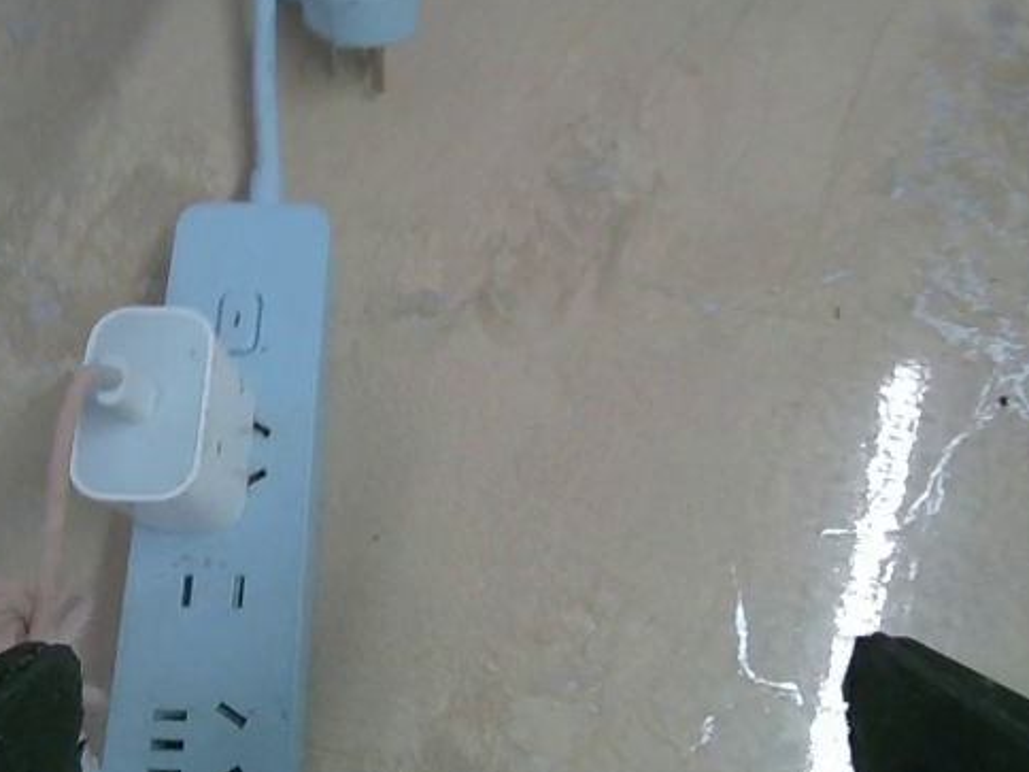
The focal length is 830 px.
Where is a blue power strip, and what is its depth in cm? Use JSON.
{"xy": [209, 677], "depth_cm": 19.5}
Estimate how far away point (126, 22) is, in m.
0.290
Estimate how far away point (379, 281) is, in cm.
25.9
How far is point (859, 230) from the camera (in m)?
0.268
